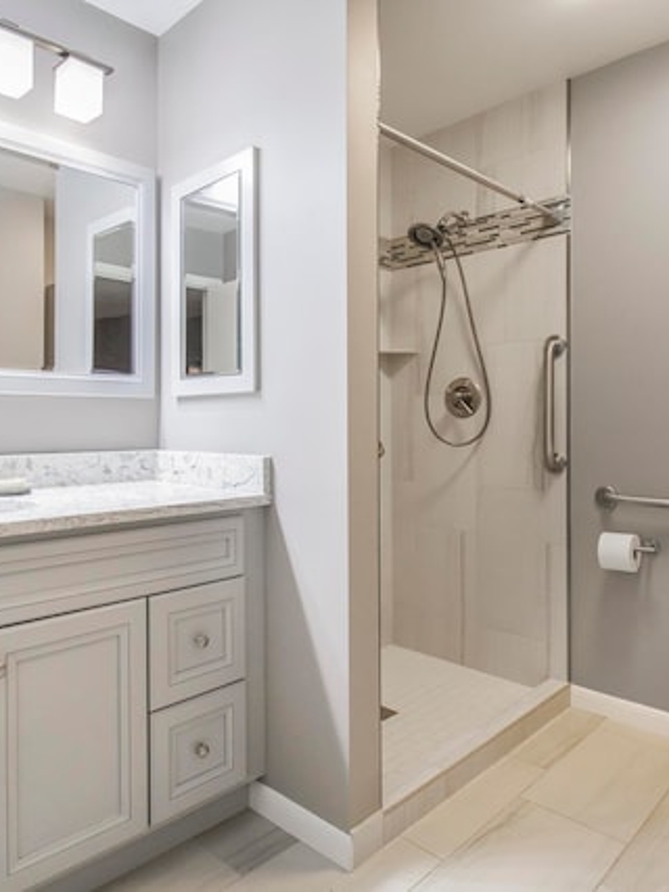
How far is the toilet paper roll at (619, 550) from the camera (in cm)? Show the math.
Edges: (596, 554), (642, 554)
True size ≈ 15.9 cm
Size in the image = 642 - 596 = 46 px
Focal length ≈ 610 px
Distance = focal length * true size / size in the image = 610 * 15.9 / 46 = 210.8 cm
